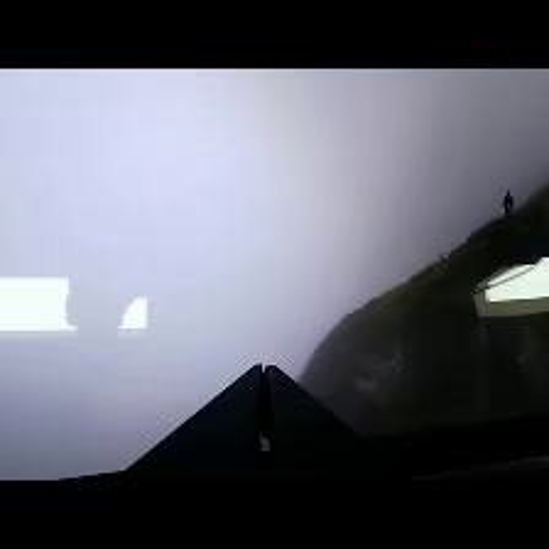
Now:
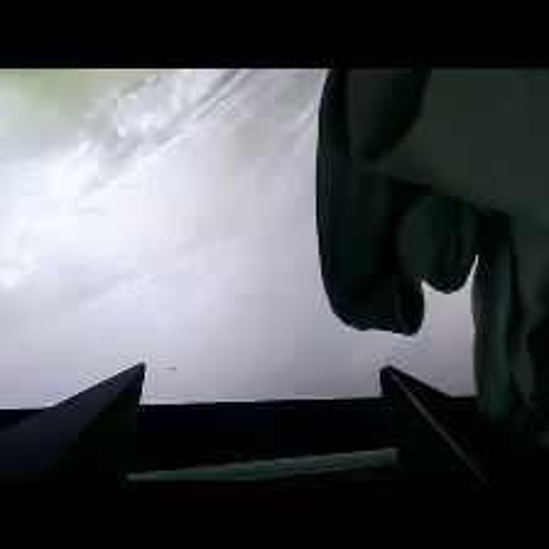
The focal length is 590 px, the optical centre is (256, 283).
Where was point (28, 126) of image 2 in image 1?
[136, 294]
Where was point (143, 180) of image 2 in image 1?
[205, 307]
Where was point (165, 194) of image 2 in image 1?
[221, 312]
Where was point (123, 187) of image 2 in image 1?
[195, 314]
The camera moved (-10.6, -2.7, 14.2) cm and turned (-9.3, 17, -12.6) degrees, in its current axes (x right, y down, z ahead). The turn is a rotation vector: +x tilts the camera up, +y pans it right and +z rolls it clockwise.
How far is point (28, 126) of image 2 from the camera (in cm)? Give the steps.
In image 1: (136, 294)
Lens distortion: small
Without the rotation = (136, 294) rotated by (9.3, -17, 12.6) degrees = (-55, 142)
Disparity in x = -55 − 28 = -83 px
Pixels from centre = -55 − 256 = -311 px
Depth = (focal length × move right − pixels from centre × move ahead) / disparity = (590 × (-10.6) − (-311) × 14.2) / (-83) = (-6254 − (-4416.2)) / (-83) = -1837.8 / (-83) = 22.1 cm
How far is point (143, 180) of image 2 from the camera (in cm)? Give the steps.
In image 1: (205, 307)
Lens distortion: small
Without the rotation = (205, 307) rotated by (9.3, -17, 12.6) degrees = (25, 176)
Disparity in x = 25 − 143 = -118 px
Pixels from centre = 25 − 256 = -231 px
Depth = (focal length × move right − pixels from centre × move ahead) / disparity = (590 × (-10.6) − (-231) × 14.2) / (-118) = (-6254 − (-3280.2)) / (-118) = -2973.8 / (-118) = 25.2 cm
